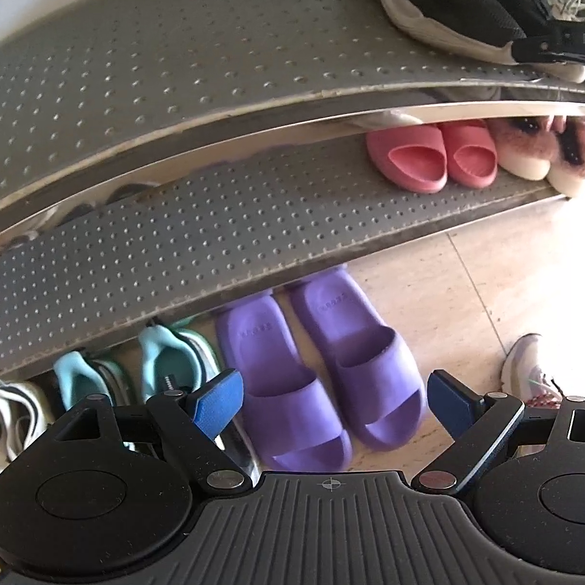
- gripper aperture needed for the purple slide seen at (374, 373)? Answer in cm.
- about 9.1 cm
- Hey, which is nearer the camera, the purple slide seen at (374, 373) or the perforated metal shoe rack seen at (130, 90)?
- the perforated metal shoe rack
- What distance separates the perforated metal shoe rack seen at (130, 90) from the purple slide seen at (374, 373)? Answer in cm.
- about 33.9 cm
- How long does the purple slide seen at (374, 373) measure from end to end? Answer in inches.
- about 9.2 in
